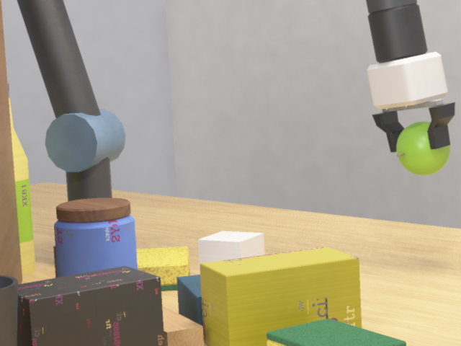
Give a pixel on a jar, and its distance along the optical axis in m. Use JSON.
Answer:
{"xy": [94, 236], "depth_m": 1.194}

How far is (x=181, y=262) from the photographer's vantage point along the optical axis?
1.286 metres

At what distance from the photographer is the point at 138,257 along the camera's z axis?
4.343 ft

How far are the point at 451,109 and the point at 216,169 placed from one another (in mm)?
3330

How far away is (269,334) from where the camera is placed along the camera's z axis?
38.30 inches

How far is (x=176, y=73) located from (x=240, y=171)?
549 millimetres

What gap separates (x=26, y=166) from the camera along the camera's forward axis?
140.7 cm

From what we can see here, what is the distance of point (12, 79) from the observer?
4366mm

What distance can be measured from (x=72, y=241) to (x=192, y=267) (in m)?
0.239

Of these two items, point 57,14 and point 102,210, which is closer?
point 102,210

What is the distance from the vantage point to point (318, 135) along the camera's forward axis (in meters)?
4.052

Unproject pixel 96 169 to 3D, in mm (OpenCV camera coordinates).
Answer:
(-166, -5, 1442)

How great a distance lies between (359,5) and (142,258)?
2621mm

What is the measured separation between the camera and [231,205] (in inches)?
73.48

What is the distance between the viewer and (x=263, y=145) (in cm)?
431.1

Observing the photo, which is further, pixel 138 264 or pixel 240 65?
pixel 240 65

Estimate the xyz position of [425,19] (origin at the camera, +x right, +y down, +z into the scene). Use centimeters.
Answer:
(59.8, -47.0, 357.2)

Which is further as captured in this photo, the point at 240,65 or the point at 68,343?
the point at 240,65
